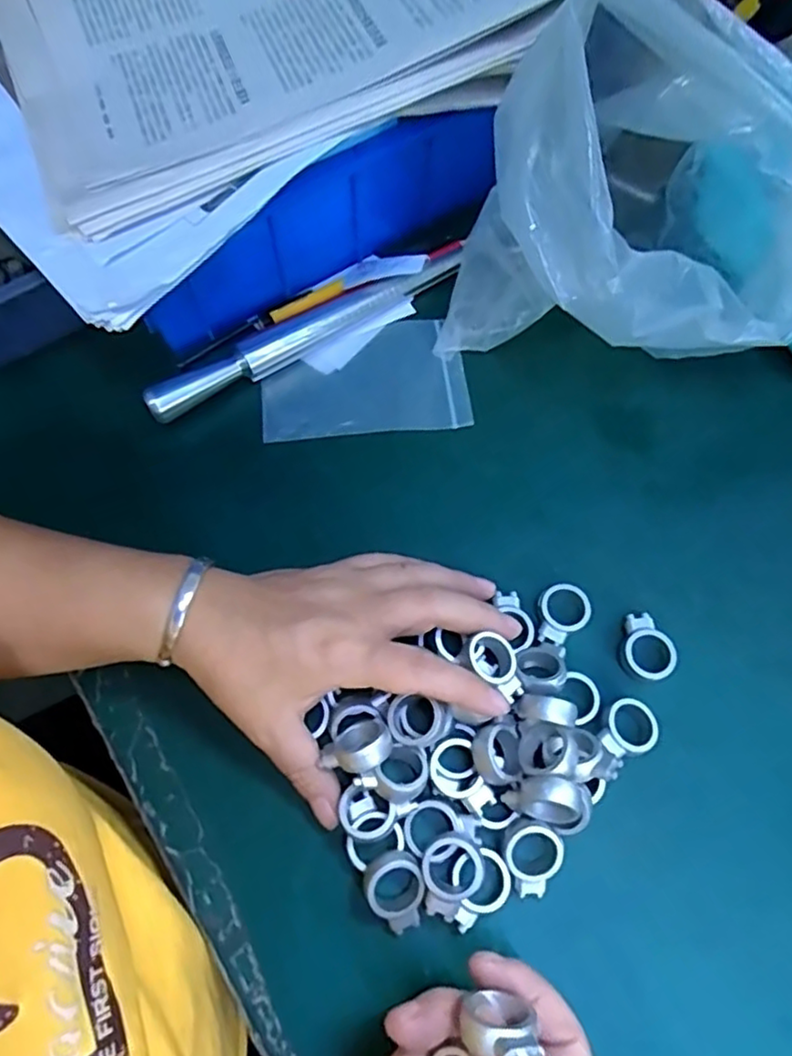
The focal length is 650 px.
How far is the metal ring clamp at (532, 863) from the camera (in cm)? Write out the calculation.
Edge pixels: (534, 822), (534, 897)
Physical span ≈ 3.3 cm
Apparent span = 897 − 822 = 75 px
Depth = focal length × physical span / apparent span = 650 × 3.3 / 75 = 28.6 cm
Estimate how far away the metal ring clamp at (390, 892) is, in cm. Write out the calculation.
Edge pixels: (395, 850), (396, 934)
Physical span ≈ 3.7 cm
Apparent span = √((396 − 395)² + (934 − 850)²) = 84 px
Depth = focal length × physical span / apparent span = 650 × 3.7 / 84 = 28.6 cm
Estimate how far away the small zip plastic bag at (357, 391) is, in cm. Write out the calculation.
Edge pixels: (261, 390), (465, 375)
Physical span ≈ 12.6 cm
Apparent span = √((465 − 261)² + (390 − 375)²) = 205 px
Depth = focal length × physical span / apparent span = 650 × 12.6 / 205 = 40.0 cm
